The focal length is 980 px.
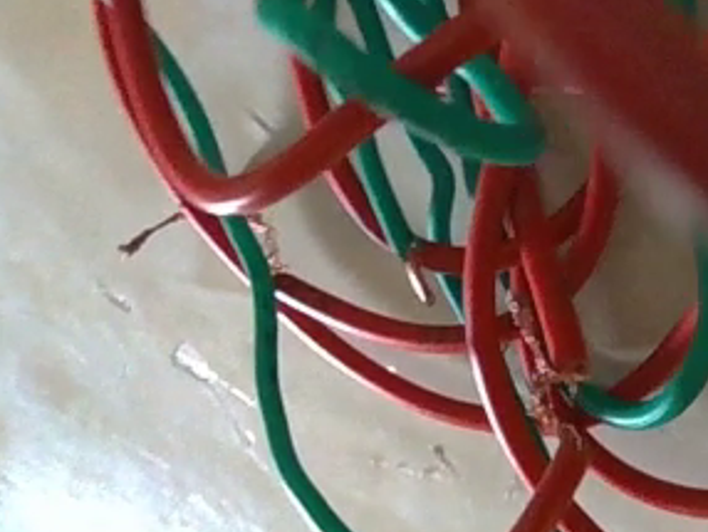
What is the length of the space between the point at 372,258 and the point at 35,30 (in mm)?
65

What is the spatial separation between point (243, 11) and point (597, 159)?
52 mm

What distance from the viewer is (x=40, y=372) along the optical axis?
0.171 metres

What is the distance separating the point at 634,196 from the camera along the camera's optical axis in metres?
0.103

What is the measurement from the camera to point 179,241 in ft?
0.475

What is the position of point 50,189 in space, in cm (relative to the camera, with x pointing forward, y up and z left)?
(15.8, 1.2, 4.6)

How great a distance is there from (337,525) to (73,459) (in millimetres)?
57

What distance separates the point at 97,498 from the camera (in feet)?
0.561

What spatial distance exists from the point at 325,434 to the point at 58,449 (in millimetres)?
59

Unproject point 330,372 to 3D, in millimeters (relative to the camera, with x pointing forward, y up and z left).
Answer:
(134, -14, 3)

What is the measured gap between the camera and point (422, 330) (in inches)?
4.78

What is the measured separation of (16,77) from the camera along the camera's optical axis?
156 millimetres

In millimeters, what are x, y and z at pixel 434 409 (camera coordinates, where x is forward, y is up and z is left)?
(122, -18, -10)

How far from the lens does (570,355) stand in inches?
3.77

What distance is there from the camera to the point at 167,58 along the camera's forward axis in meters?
0.136

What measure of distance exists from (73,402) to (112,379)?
12 mm

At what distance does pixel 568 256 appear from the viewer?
10.1cm

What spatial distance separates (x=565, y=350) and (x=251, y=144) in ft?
0.184
